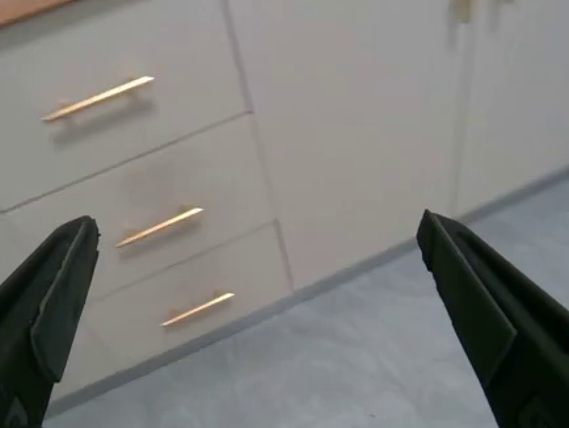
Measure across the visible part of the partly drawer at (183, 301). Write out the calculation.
Physical size ≈ 41.2 cm
Edges: (101, 338), (281, 259)
Size in pixels = √((281 − 101)² + (338 − 259)²) = 197 px
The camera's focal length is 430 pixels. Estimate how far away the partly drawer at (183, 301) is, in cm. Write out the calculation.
Depth = focal length × physical size ÷ size in pixels = 430 × 41.2 ÷ 197 = 89.9 cm
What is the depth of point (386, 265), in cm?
102.4
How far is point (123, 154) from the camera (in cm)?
65.5
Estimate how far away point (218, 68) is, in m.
0.630
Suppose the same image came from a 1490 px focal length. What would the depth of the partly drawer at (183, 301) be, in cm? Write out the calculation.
Depth = focal length × physical size ÷ size in pixels = 1490 × 41.2 ÷ 197 = 311.6 cm
